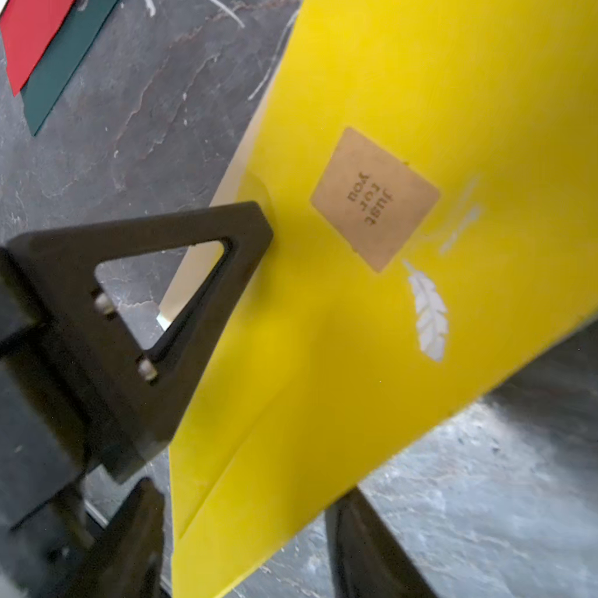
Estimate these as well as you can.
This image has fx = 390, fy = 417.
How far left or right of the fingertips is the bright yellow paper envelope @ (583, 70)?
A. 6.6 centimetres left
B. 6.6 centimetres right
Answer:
B
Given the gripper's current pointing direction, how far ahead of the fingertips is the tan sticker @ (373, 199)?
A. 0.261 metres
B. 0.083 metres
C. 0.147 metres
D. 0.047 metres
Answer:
D
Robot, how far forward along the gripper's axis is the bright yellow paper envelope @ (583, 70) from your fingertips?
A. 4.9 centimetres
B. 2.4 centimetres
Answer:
B
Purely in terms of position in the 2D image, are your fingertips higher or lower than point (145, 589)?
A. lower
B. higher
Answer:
B
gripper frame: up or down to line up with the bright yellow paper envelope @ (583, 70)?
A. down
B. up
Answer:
B
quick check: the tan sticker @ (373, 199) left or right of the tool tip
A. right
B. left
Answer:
A
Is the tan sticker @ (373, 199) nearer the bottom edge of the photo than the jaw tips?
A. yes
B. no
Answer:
B
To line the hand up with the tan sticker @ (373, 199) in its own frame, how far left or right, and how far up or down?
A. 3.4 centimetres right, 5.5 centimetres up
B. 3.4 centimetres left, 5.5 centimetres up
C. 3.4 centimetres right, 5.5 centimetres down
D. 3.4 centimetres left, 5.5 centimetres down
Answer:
A
